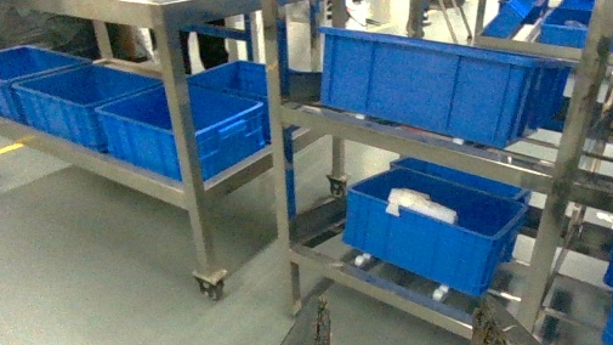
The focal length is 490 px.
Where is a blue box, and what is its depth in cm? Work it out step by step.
Location: (460, 255)
Endpoints: (347, 205), (507, 252)
Apparent size = √((507 − 347)² + (252 − 205)²) = 167 px
Real size ≈ 43.8 cm
Distance = focal length × real size / apparent size = 490 × 43.8 / 167 = 128.5 cm
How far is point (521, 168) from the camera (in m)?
0.89
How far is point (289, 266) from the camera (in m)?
1.39
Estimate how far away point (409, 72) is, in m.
1.00
